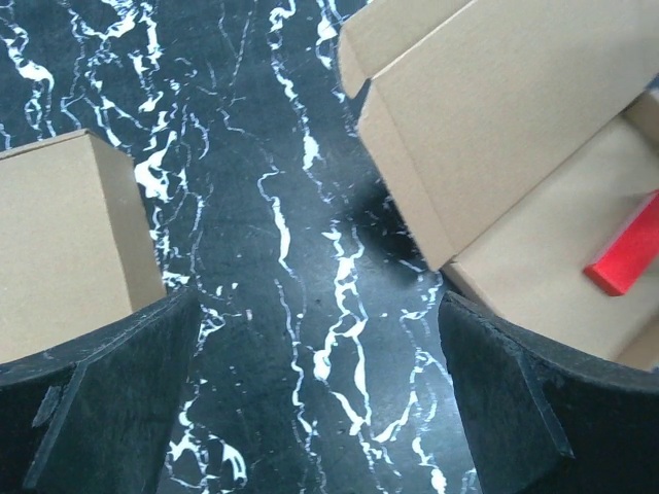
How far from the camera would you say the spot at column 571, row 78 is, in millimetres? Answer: 259
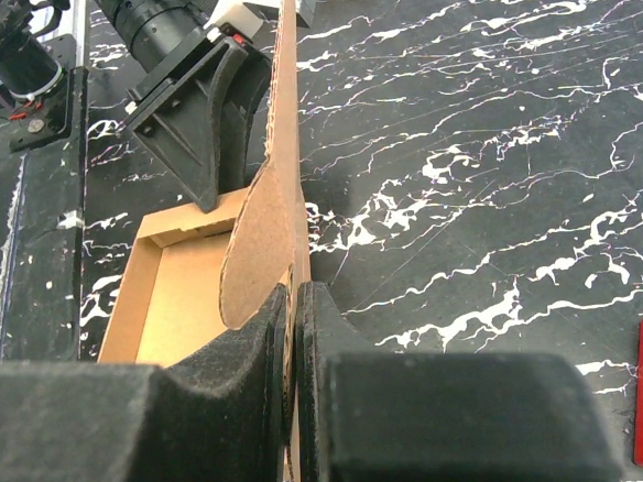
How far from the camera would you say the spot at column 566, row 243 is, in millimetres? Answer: 309
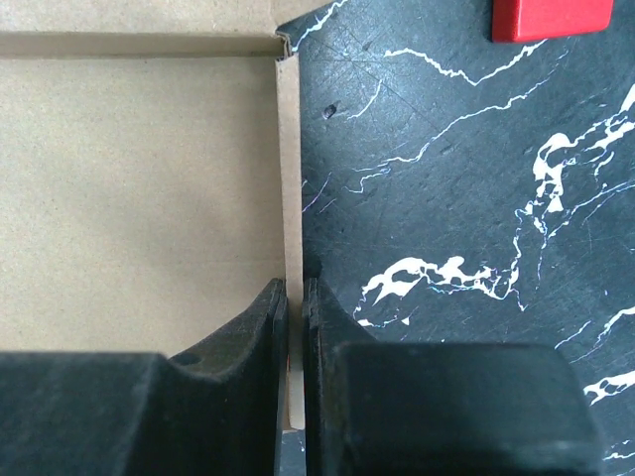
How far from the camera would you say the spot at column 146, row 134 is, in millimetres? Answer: 124
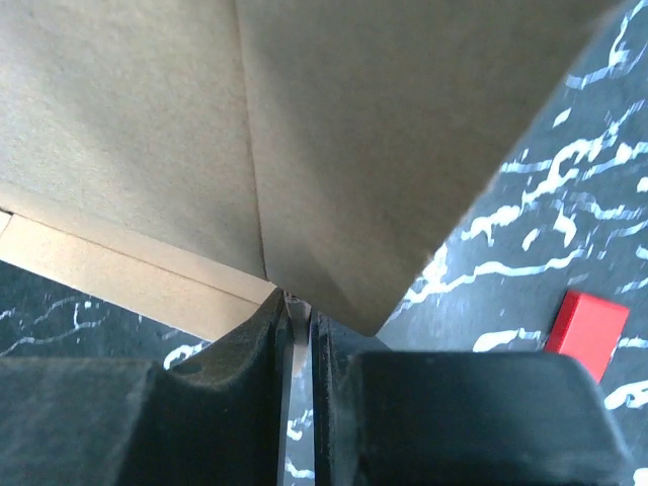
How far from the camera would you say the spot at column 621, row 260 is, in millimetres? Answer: 224
